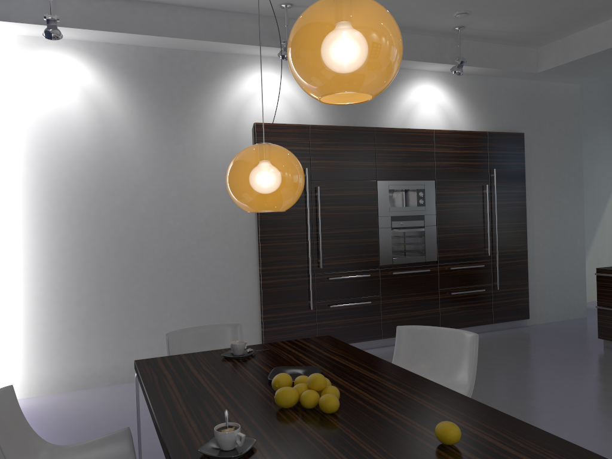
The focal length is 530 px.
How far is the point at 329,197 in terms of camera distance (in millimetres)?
5746

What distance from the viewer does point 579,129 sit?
23.8ft

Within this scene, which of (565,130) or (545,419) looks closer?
(545,419)

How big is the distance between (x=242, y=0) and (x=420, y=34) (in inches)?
84.0

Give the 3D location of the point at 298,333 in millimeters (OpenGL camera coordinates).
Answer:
(-79, -1098, -5612)

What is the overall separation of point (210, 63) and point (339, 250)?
236 centimetres

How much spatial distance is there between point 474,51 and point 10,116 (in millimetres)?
4941

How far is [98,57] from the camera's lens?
16.1 feet

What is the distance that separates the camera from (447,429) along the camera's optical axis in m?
1.59

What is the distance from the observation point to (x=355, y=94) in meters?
1.78

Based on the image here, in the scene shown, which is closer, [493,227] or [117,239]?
[117,239]

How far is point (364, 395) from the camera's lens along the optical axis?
2088 millimetres

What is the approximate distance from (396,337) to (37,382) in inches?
132

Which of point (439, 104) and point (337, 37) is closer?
point (337, 37)

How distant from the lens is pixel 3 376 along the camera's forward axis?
4.62 metres

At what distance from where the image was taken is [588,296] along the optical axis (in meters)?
8.54

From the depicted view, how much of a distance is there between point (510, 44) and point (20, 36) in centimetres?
528

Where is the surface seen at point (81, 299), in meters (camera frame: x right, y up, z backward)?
(-2.06, -0.64, -4.86)

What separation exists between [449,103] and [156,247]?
384 centimetres

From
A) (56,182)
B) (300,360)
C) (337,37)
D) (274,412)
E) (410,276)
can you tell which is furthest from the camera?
(410,276)

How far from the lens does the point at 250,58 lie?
17.9 ft

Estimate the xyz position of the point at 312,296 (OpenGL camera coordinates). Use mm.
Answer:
(74, -720, -5673)

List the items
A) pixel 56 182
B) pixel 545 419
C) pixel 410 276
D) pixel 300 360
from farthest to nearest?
pixel 410 276, pixel 56 182, pixel 545 419, pixel 300 360
